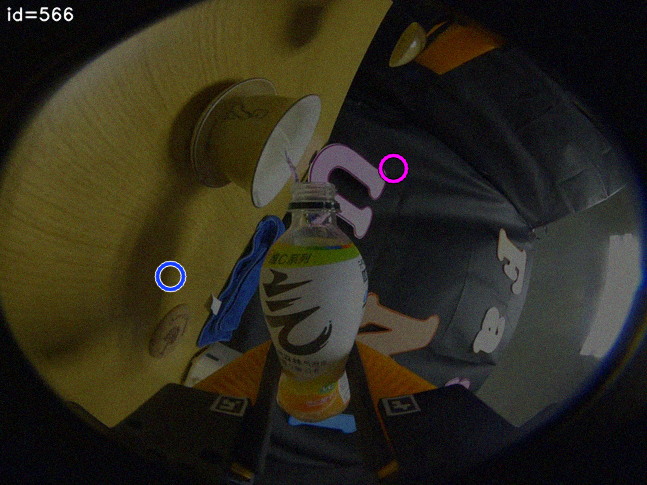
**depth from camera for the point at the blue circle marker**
16.3 centimetres

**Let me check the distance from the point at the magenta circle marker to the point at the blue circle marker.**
70.8 centimetres

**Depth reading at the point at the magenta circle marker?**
66.1 centimetres

